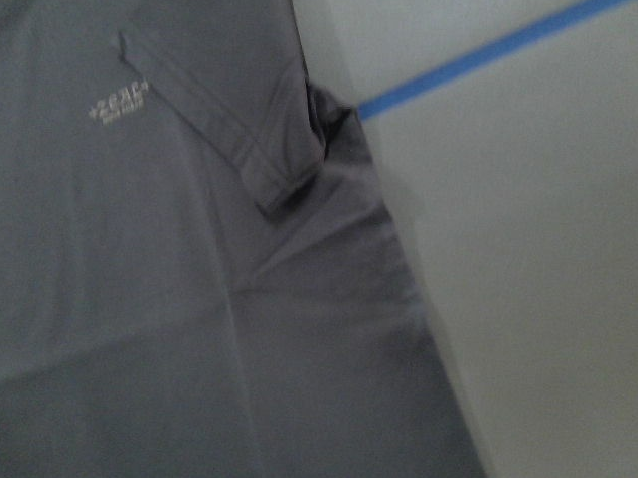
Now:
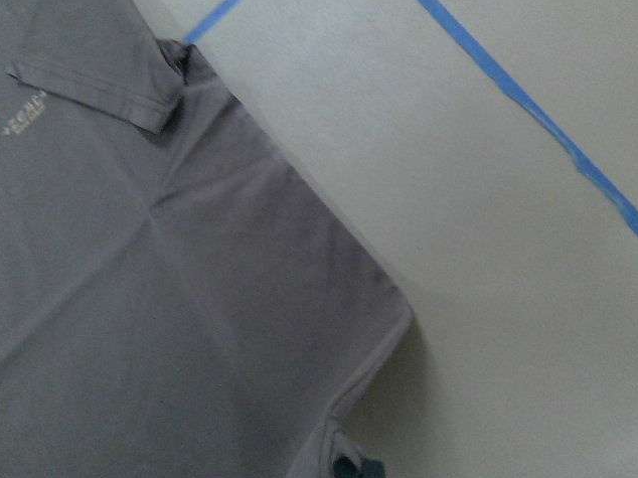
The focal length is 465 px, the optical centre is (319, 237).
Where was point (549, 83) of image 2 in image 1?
out of view
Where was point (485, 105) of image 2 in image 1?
out of view
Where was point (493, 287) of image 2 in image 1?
out of view
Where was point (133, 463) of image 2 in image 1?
out of view
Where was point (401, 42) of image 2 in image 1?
out of view
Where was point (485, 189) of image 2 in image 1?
out of view
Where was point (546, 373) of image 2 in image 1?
out of view
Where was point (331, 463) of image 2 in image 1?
out of view
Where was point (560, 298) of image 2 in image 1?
out of view
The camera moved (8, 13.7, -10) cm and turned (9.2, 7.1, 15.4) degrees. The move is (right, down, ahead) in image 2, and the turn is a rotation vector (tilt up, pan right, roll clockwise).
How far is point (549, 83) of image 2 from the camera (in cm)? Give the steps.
In image 1: out of view, so can't triangulate
Estimated depth ~ 29.1 cm
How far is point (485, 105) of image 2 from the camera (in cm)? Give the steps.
In image 1: out of view, so can't triangulate
Estimated depth ~ 29.9 cm
